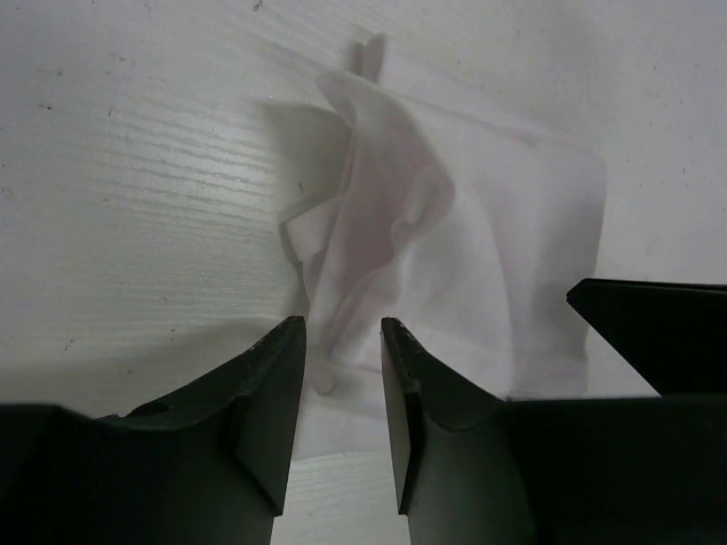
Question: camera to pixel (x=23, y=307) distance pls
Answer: Estimated at 12.2 cm.

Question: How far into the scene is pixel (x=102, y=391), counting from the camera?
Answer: That's 13.5 cm.

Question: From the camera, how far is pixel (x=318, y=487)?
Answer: It's roughly 18.4 cm from the lens.

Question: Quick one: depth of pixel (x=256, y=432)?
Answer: 8.3 cm.

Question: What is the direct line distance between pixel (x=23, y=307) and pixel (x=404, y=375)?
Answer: I'd say 10.9 cm.

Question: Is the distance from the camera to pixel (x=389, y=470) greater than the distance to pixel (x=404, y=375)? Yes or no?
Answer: Yes.

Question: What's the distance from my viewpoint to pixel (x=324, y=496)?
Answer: Depth: 18.6 cm.

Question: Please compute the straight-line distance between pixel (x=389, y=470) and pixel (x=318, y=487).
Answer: Just about 3.8 cm.

